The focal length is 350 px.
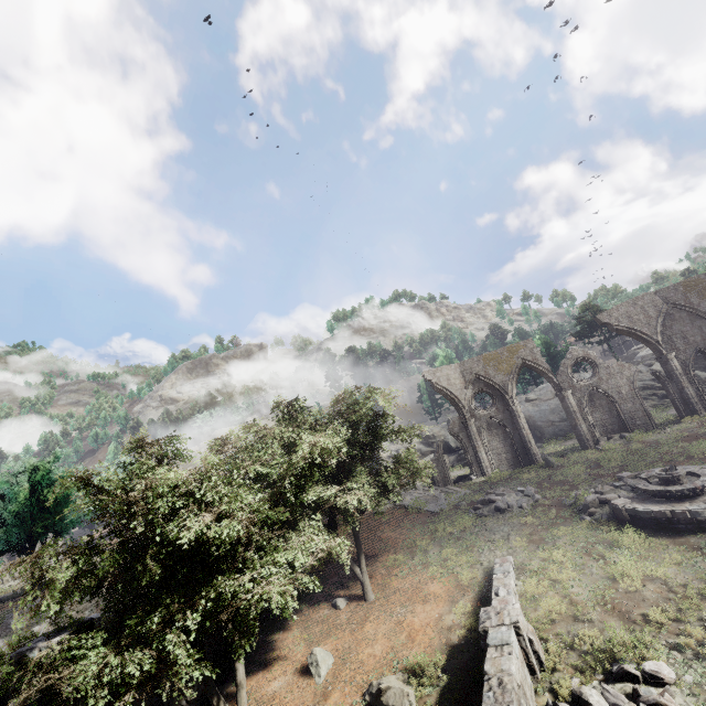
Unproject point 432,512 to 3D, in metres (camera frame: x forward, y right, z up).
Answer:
(24.33, 5.51, -10.99)

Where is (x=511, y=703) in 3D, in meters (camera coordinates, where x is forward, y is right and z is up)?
(7.80, 3.50, -7.74)

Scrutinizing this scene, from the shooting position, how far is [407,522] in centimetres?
2409

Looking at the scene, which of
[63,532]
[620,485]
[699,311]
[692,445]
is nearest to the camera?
[620,485]

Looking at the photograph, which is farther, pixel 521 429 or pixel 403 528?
pixel 521 429

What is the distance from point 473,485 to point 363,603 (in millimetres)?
13989

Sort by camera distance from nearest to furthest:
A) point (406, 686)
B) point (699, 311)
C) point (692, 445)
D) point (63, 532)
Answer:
point (406, 686) → point (692, 445) → point (699, 311) → point (63, 532)

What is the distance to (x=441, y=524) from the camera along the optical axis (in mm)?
21469

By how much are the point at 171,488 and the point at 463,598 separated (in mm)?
12748

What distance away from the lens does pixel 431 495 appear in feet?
88.6

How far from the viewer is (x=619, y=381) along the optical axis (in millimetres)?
27781

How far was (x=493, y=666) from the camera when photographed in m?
9.01

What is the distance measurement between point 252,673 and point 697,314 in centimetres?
3661

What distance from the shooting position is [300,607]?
693 inches

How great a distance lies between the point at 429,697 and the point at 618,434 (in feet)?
80.7

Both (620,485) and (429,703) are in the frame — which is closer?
(429,703)

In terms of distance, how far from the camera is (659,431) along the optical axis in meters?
25.4

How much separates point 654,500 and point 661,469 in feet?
5.86

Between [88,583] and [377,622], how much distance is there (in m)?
10.9

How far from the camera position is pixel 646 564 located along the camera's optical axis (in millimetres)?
12930

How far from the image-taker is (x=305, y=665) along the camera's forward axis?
13703mm

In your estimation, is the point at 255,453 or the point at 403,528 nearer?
the point at 255,453

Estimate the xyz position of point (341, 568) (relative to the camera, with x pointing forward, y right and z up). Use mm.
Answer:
(20312, -667, -12410)
